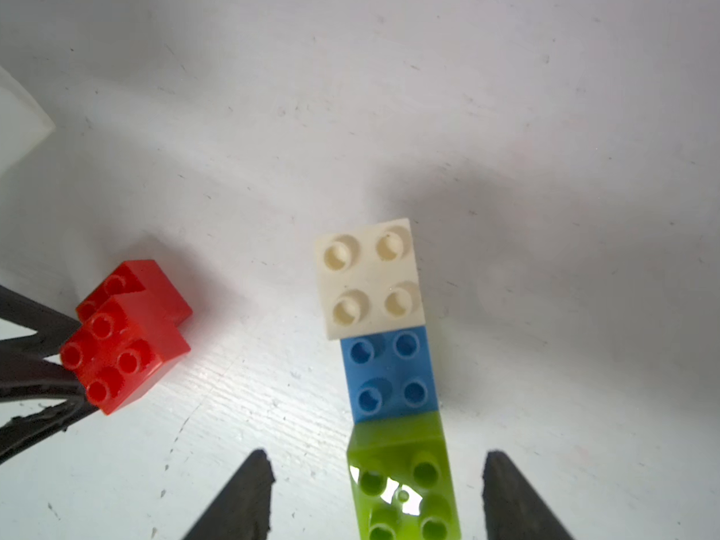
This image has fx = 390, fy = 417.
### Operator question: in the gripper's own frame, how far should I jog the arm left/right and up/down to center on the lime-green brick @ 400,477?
Right 9 millimetres, down 21 millimetres

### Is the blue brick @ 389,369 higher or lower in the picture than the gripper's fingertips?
Higher

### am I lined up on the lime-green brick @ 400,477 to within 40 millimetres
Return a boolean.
True

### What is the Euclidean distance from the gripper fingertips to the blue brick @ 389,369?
46 millimetres

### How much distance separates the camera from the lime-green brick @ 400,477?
118 millimetres

